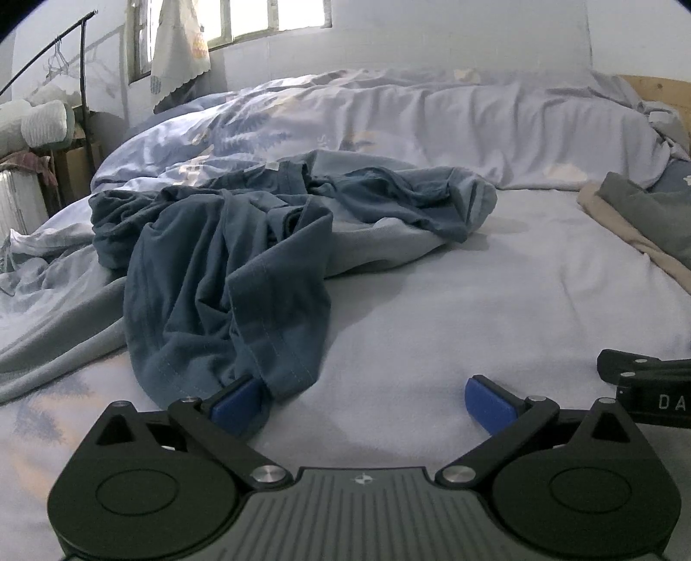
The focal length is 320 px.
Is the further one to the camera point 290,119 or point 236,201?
point 290,119

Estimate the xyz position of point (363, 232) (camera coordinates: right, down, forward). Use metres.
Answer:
(0.001, -0.049, 0.226)

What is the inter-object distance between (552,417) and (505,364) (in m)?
0.083

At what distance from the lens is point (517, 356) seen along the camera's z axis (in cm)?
16.4

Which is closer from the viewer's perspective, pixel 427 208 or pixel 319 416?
pixel 319 416

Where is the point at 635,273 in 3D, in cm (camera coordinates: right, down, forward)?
(27.0, -2.8, 23.3)

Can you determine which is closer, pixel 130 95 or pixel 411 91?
pixel 411 91

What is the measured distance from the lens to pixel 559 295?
209 mm

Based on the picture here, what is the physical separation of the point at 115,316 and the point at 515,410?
0.252m

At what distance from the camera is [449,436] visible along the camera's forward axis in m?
0.126

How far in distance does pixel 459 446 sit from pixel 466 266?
0.160 m

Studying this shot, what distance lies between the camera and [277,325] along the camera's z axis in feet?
0.566

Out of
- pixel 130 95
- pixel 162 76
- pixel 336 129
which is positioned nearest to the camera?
pixel 336 129

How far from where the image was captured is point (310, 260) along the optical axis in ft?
0.604

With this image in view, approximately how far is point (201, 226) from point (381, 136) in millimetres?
542

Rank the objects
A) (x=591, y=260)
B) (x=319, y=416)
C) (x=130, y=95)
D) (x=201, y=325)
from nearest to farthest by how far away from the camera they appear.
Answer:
(x=319, y=416)
(x=201, y=325)
(x=591, y=260)
(x=130, y=95)

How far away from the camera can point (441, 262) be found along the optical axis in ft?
0.833

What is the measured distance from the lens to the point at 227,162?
0.619 meters

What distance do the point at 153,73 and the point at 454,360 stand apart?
1.417 metres

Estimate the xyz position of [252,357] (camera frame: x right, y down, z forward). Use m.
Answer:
(-0.055, 0.028, 0.155)

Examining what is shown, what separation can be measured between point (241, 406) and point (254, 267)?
77mm

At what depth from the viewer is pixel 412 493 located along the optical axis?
0.178 ft

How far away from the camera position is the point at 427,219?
0.264m
